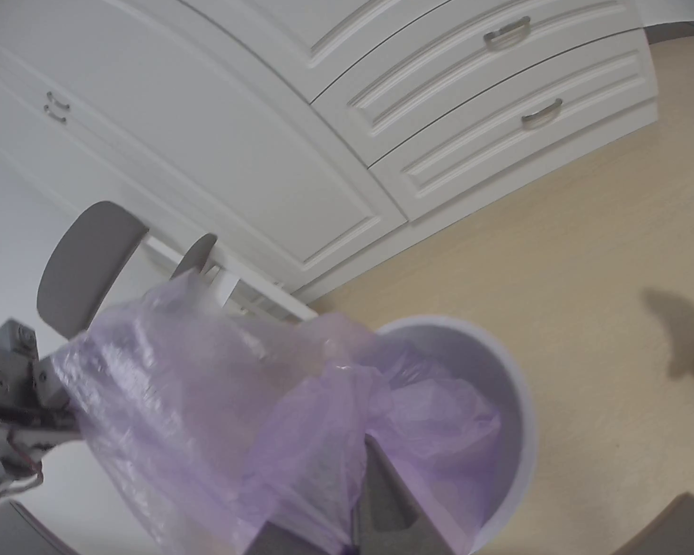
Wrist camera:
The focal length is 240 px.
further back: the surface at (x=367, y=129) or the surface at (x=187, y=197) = surface at (x=187, y=197)
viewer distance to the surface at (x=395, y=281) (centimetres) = 66.7
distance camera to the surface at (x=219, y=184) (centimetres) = 56.5
